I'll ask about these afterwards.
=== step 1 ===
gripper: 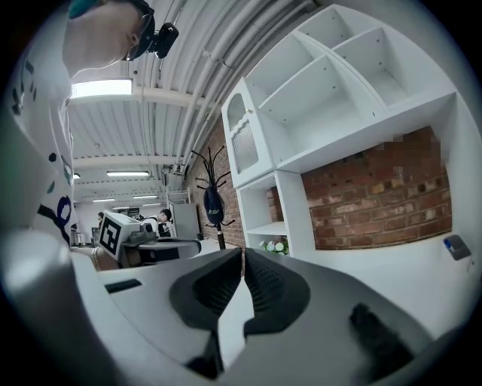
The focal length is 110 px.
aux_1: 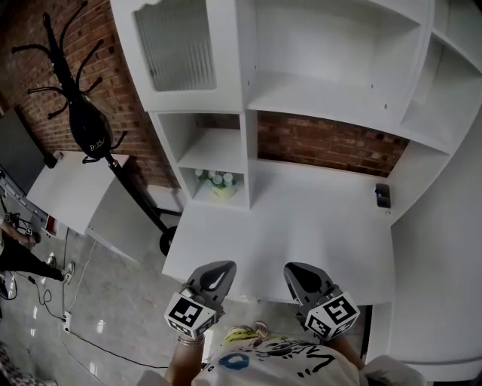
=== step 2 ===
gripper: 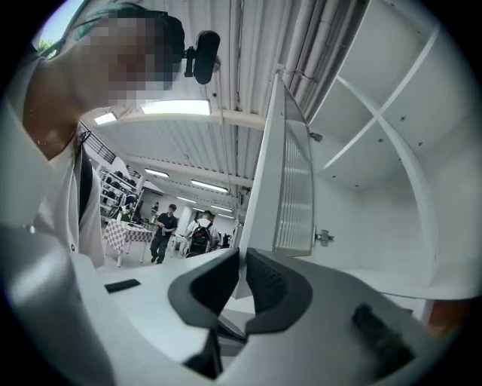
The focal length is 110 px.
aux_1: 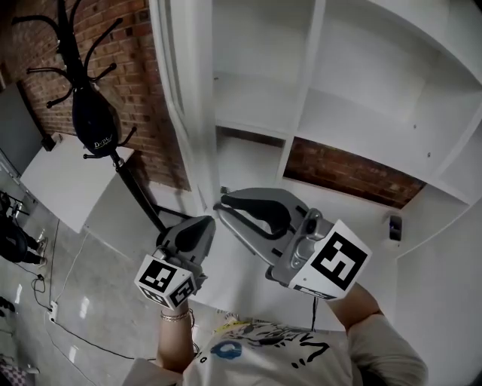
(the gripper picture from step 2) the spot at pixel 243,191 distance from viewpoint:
389.9 cm
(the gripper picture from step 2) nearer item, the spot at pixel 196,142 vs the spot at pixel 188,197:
the spot at pixel 196,142
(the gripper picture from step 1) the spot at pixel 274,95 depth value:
41.3 cm
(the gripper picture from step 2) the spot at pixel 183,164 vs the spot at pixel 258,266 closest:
the spot at pixel 258,266
